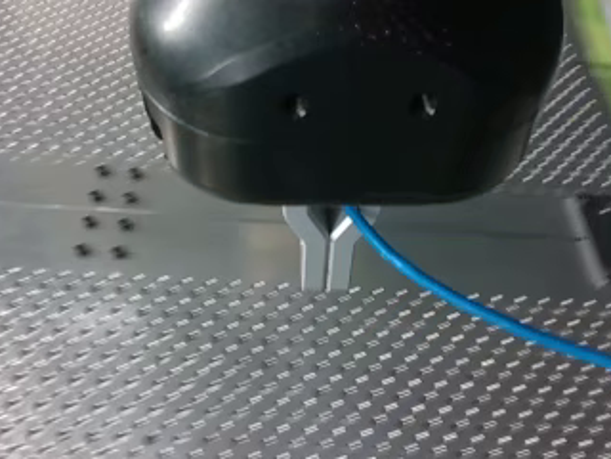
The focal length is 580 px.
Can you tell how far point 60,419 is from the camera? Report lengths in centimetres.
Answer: 39.9 cm
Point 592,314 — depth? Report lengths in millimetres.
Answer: 494 mm
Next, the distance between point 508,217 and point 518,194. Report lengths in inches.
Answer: 1.3 in
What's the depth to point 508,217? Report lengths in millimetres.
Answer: 550 mm
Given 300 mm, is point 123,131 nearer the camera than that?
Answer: no
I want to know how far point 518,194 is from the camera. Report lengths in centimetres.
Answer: 56.9 cm
